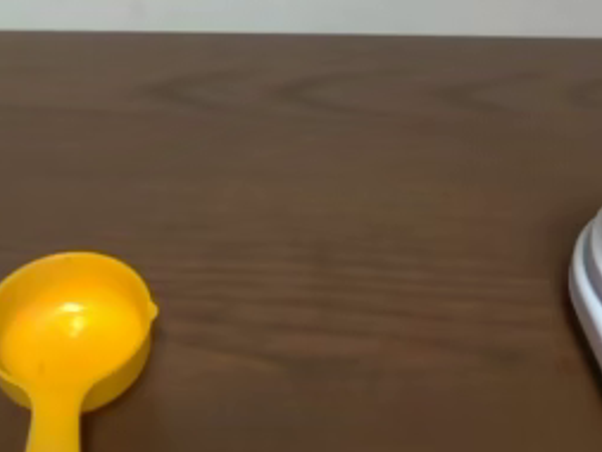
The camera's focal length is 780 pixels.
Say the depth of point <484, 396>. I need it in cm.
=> The estimated depth of point <484, 396> from the camera is 31.1 centimeters.
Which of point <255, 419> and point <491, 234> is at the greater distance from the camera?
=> Comparing how far point <255, 419> and point <491, 234> are from the camera, the farther is point <491, 234>.
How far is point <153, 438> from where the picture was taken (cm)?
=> Seen from the camera, point <153, 438> lies at a depth of 28.6 centimeters.
